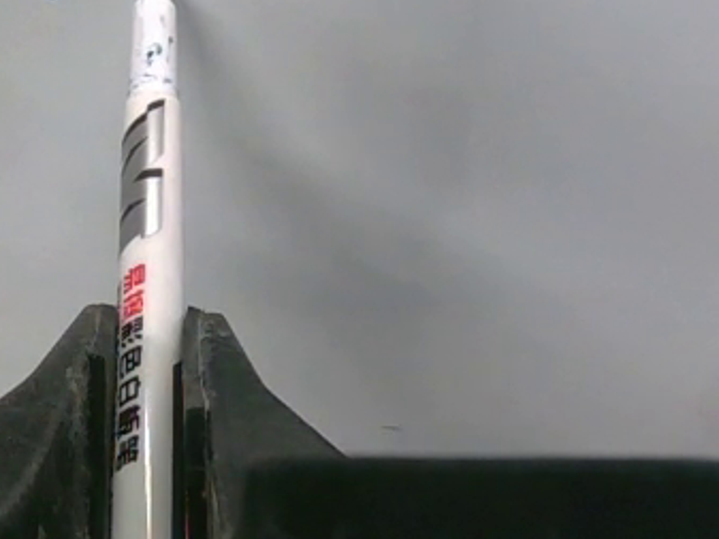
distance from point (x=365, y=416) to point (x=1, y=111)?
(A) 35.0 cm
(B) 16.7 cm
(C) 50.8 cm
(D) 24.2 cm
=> (B)
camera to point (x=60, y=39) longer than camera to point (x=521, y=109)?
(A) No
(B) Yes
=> (A)
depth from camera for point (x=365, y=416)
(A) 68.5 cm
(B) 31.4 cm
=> (B)
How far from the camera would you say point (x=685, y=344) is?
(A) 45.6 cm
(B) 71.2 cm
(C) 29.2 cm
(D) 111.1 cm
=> (C)
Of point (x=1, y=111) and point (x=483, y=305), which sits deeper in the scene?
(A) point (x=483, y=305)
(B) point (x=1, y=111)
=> (A)
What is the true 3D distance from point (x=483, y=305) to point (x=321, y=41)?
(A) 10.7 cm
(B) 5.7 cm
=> (A)
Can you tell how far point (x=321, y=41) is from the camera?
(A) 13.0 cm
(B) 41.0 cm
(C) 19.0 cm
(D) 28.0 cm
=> (C)
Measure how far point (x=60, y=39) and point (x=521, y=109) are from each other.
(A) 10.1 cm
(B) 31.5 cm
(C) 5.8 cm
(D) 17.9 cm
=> (A)
